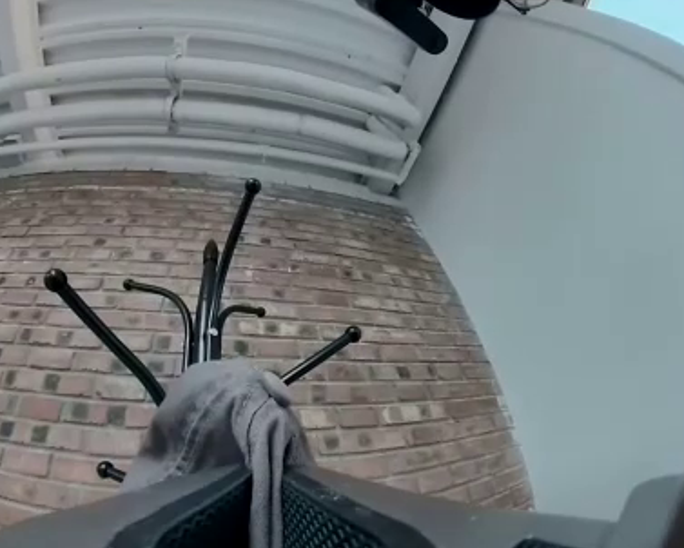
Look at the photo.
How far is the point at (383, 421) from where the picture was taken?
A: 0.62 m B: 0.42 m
A
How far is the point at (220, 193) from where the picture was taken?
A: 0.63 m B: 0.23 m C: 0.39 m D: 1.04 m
D
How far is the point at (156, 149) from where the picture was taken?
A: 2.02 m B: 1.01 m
B
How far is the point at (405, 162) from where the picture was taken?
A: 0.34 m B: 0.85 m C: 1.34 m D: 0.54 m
C
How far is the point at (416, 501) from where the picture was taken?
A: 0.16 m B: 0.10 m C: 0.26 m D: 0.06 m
D
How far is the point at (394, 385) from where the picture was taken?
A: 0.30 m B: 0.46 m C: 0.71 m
C
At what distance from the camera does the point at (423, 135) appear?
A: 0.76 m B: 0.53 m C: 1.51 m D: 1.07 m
C
